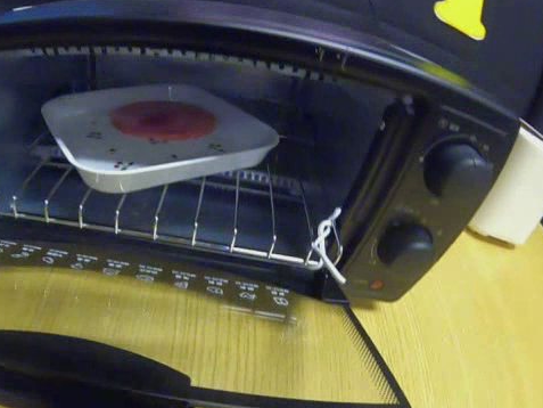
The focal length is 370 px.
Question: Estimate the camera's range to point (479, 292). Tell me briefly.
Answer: About 32.7 cm.

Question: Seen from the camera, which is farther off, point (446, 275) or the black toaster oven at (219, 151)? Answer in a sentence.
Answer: Point (446, 275), it's more distant.

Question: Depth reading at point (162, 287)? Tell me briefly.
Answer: Looks like 23.0 cm.

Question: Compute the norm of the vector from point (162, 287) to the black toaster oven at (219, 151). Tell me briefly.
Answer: About 10.9 cm apart.

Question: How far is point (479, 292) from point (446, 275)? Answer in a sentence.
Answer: The distance is about 4.5 cm.

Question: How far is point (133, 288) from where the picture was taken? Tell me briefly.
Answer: Estimated at 22.3 cm.

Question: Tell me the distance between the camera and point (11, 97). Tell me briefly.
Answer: 20.2 cm.

